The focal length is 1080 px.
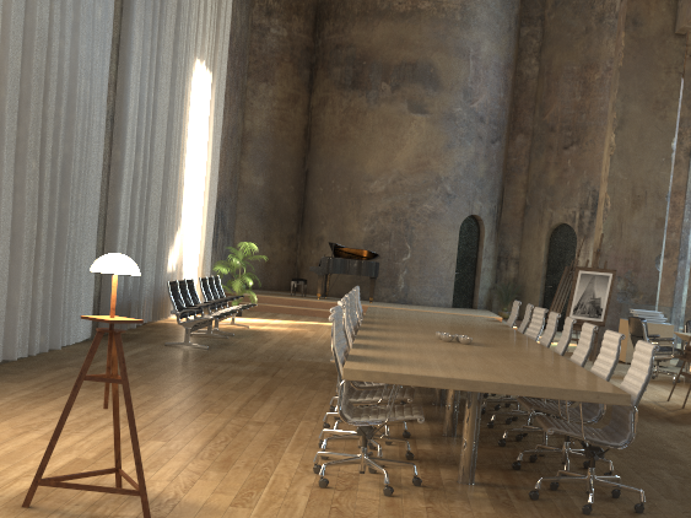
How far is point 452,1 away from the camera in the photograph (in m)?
25.5

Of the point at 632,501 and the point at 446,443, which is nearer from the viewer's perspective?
the point at 632,501

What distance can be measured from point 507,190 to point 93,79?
648 inches

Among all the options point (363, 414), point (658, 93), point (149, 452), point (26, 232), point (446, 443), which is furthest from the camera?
point (658, 93)

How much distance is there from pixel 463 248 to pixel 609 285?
30.0 feet

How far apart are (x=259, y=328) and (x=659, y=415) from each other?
861cm

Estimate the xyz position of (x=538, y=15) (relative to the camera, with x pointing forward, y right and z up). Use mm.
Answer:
(27336, 4812, 6041)

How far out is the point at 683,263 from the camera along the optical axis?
19.9 meters

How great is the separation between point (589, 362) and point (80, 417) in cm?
1111

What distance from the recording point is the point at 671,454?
8675 mm

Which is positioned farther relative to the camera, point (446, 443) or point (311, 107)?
point (311, 107)

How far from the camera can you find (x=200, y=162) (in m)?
19.6

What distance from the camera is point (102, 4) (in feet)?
41.8

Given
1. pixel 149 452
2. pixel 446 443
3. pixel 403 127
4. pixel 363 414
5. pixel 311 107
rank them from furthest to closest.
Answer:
pixel 311 107
pixel 403 127
pixel 446 443
pixel 149 452
pixel 363 414

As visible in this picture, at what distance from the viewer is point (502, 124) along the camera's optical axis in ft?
87.6

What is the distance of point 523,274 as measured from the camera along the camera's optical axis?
88.7ft

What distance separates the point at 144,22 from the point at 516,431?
8.84 meters

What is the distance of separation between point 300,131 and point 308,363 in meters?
14.5

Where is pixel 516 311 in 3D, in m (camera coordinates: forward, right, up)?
(12.61, 2.01, -0.61)

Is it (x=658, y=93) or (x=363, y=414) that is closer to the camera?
(x=363, y=414)

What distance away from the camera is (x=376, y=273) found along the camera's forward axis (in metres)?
24.3

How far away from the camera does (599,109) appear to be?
25.6 m

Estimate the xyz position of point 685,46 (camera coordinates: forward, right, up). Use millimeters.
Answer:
(18859, 5886, 3667)
